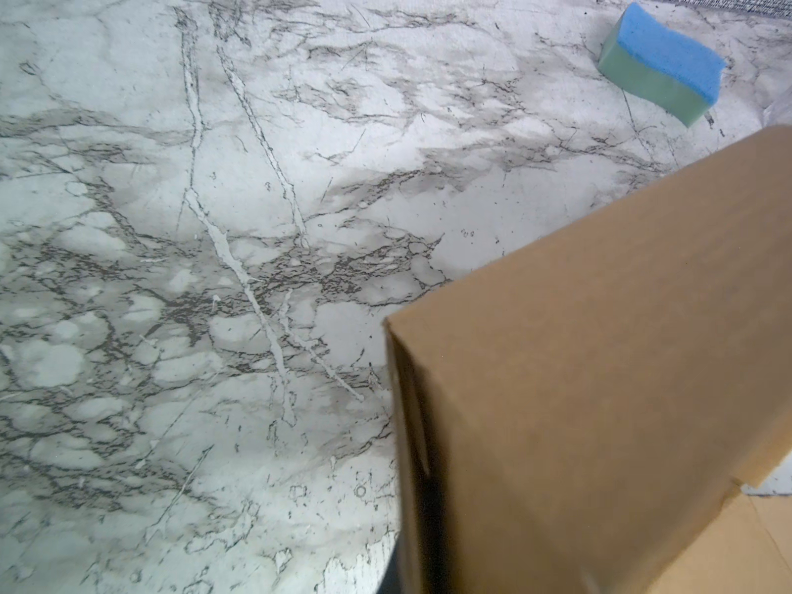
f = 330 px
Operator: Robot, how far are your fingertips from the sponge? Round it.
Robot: 39 centimeters.
